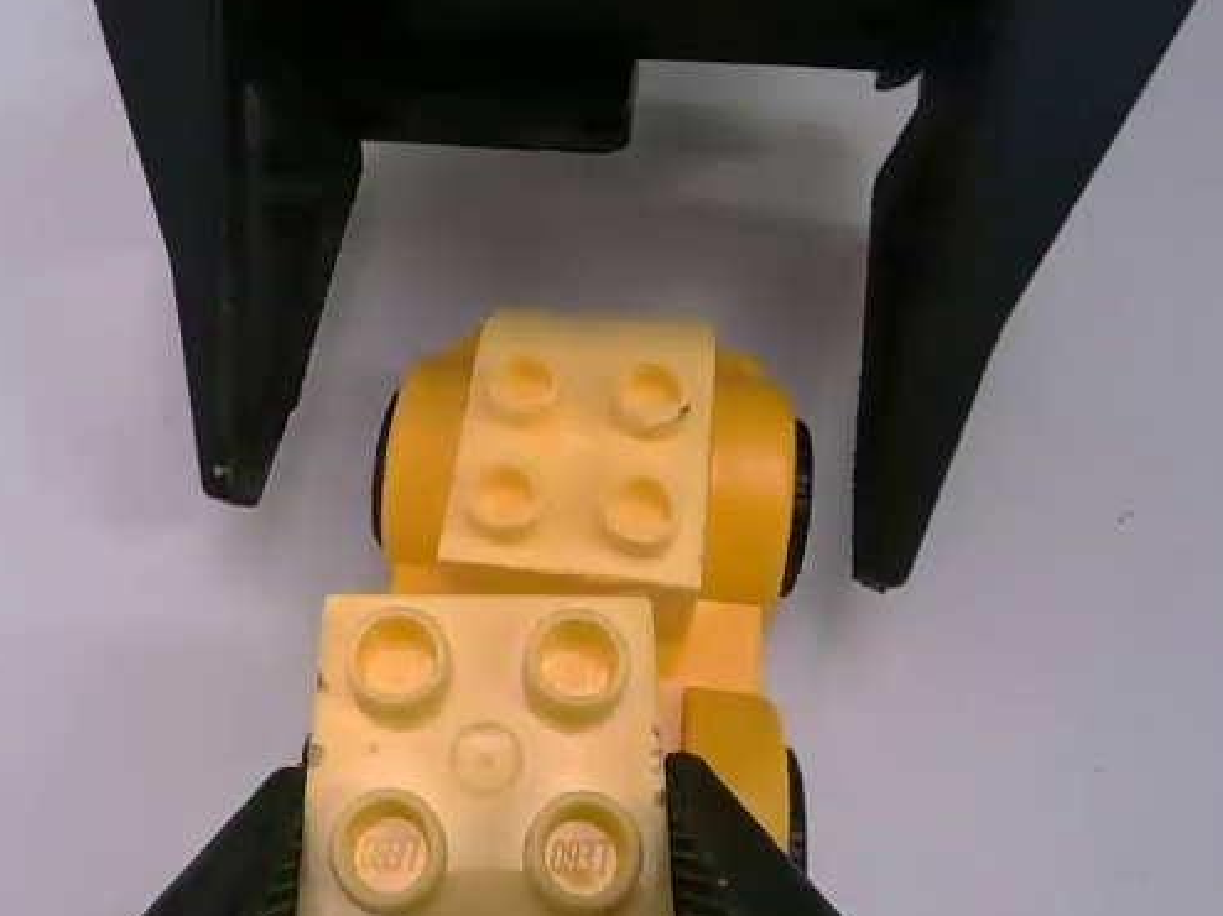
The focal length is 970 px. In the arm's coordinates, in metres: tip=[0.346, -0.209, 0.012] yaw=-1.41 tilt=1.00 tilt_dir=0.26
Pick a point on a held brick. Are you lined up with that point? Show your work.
Held brick: pixel (488, 850)
Going straight down, the gripper lands at: (486, 815)
Gap right in the picture ~ 0.001 m
Gap up in the picture ~ -0.005 m
Picture right, in the arm's axes = (cos(yaw), sin(yaw)) = (cos(-1.41), sin(-1.41)) = (0.160, -0.987)
Picture up, in the arm's axes = (-sin(yaw), cos(yaw)) = (0.987, 0.160)
Move = gap right * picture right + gap up * picture up = 0.001 * (0.160, -0.987) + (-0.005) * (0.987, 0.160) = (-0.005, -0.002) m
Target = tip + move = (0.346, -0.209) + (-0.005, -0.002) = (0.341, -0.211) m
Distance to move = sqrt((-0.005)**2 + (-0.002)**2) = 0.005 m
Lined up (within 0.02 m)? 0.005 < 0.02, so yes
